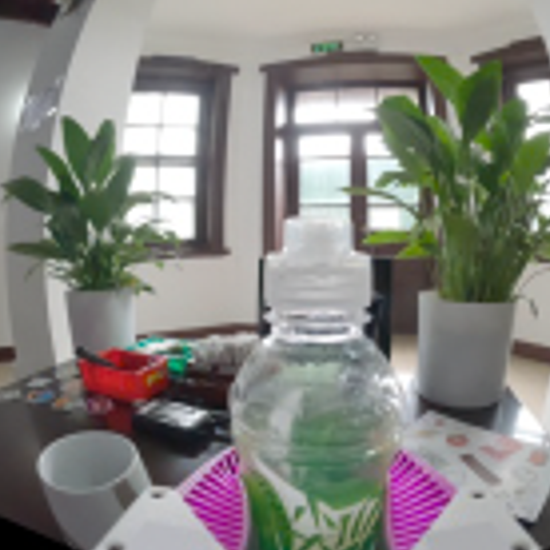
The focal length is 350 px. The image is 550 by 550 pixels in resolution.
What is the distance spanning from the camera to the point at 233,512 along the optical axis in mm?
80

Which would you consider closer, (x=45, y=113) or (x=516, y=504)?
(x=516, y=504)

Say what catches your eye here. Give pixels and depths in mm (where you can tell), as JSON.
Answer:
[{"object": "clear plastic bottle", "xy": [316, 416]}, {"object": "white cup", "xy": [89, 472], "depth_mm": 221}]

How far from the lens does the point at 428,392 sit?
47.6cm

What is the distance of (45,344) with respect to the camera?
1242mm

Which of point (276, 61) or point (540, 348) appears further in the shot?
point (276, 61)

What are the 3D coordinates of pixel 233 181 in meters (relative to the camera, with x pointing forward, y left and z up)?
(3.373, 0.428, 0.933)

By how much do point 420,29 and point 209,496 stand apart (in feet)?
12.57

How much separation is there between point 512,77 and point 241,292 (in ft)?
11.77

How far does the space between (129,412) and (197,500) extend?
1.497 ft

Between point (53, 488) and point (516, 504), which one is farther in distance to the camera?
point (516, 504)

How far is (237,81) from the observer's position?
10.492 feet

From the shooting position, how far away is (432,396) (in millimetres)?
467

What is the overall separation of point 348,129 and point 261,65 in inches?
45.26

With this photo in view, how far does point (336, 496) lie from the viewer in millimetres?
79

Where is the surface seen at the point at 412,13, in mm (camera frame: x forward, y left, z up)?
(2318, -1159, 2463)

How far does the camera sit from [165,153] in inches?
127.52

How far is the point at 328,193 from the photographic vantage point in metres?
3.48
